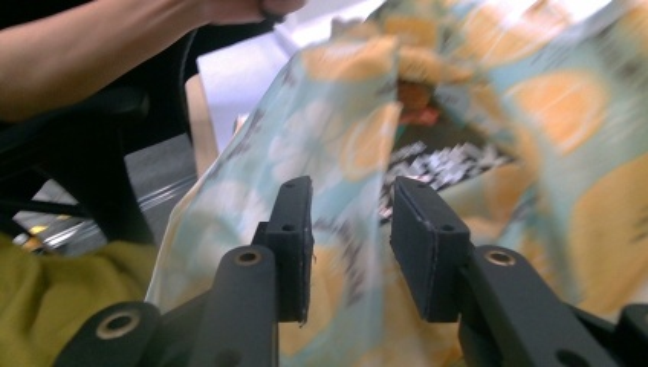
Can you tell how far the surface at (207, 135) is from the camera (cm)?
38.4 cm.
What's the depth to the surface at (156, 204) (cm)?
140.3 cm.
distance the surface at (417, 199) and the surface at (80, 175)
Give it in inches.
18.1 in.
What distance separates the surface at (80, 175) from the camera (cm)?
41.1 cm.
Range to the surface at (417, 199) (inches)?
3.4 in.
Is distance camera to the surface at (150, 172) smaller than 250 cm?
Yes.
